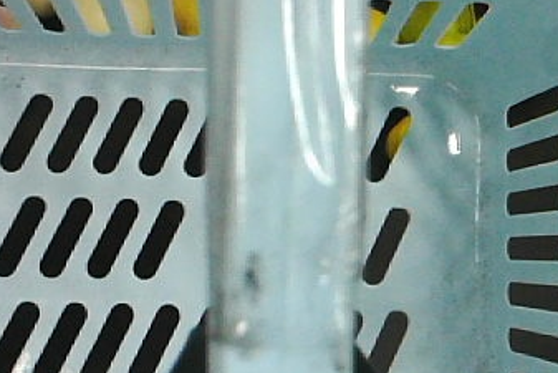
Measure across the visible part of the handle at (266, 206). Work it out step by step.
Physical size ≈ 1.5 cm
Edges: (208, 206), (358, 207)
Size in the image = √((358 − 208)² + (207 − 206)²) = 150 px
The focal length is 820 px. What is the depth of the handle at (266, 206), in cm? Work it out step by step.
Depth = focal length × physical size / size in the image = 820 × 1.5 / 150 = 8.2 cm
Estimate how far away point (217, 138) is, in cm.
8.1
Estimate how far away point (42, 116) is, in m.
0.33
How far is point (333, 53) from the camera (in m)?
0.08
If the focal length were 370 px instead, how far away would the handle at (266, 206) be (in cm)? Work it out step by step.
Depth = focal length × physical size / size in the image = 370 × 1.5 / 150 = 3.7 cm
